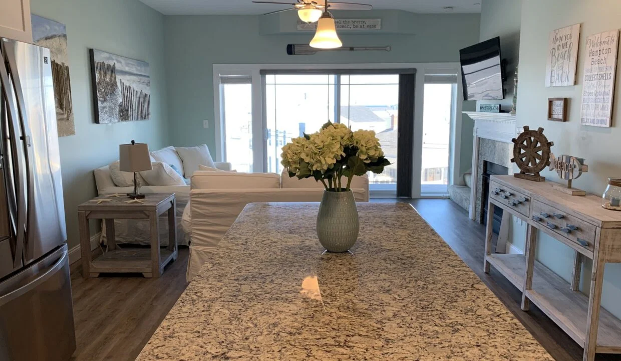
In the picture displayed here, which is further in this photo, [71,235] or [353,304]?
[71,235]

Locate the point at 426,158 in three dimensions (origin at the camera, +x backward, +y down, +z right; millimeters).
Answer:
(-7086, -351, 1834)

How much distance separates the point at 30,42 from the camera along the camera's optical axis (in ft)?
7.10

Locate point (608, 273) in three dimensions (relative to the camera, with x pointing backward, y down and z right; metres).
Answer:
(-2.70, 0.56, 1.78)

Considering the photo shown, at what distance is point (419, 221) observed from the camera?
205cm

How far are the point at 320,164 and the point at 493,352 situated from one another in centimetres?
73

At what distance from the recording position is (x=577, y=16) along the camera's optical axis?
10.00 ft

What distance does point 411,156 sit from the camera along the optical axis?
7.00 meters

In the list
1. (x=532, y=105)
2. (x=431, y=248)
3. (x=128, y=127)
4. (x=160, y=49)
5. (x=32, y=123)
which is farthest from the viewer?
(x=160, y=49)

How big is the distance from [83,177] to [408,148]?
15.1 feet

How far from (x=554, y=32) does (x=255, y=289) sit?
10.4 ft

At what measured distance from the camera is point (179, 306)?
120 centimetres

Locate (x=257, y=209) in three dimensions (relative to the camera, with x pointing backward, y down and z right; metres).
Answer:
(-2.28, 0.15, -0.27)

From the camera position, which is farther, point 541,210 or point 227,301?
point 541,210

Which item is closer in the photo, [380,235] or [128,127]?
[380,235]

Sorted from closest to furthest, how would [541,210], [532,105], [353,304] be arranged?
[353,304] < [541,210] < [532,105]

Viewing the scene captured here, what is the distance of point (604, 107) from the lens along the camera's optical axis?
2688 mm

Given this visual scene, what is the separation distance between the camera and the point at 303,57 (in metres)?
6.73

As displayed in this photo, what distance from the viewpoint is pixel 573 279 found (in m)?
3.00

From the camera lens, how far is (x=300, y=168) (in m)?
1.49

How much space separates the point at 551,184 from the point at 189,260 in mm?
2656

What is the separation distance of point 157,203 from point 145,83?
2.81 m

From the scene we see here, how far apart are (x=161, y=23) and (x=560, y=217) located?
19.4 ft
